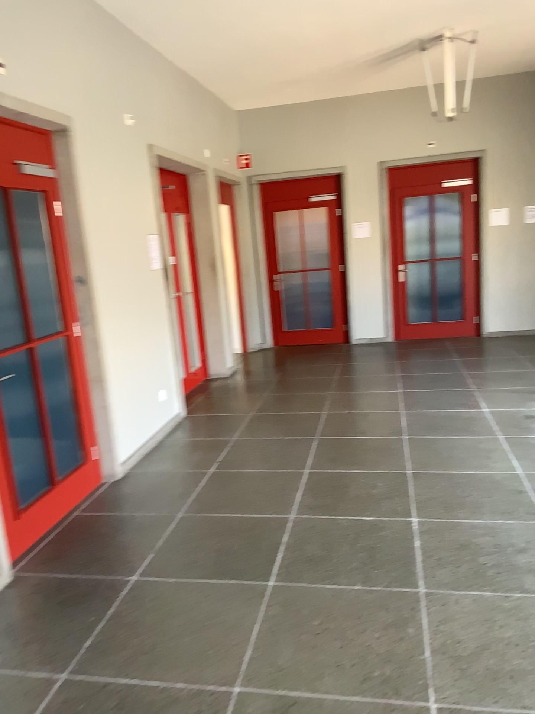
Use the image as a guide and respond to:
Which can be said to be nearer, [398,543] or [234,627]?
[234,627]

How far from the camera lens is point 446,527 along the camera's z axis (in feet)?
10.4

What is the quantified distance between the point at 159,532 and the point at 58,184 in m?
2.30

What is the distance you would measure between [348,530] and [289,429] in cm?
180

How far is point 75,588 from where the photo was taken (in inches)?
112

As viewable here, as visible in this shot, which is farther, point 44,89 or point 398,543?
point 44,89

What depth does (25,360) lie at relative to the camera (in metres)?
3.45

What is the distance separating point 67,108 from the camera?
394 centimetres

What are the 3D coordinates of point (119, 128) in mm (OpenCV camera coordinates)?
(-1171, -1765, 4742)

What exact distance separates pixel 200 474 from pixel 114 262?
5.77 feet

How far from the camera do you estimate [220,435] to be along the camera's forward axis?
197 inches

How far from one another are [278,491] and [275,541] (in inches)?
25.1

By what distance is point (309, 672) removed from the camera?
2203 millimetres

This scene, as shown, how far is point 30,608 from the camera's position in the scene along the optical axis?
2.73 m

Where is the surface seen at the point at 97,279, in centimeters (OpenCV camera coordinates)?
(-123, -51, 430)

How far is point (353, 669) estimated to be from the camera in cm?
220

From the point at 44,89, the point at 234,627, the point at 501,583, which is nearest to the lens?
the point at 234,627

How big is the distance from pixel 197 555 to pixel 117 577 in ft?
1.36

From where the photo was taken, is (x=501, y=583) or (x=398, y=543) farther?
(x=398, y=543)

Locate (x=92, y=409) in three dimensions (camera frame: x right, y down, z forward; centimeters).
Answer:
(-121, 42, 411)

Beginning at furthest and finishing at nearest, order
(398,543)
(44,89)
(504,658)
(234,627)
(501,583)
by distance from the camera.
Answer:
(44,89) → (398,543) → (501,583) → (234,627) → (504,658)

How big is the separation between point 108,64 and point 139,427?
9.45 feet

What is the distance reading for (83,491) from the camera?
396cm
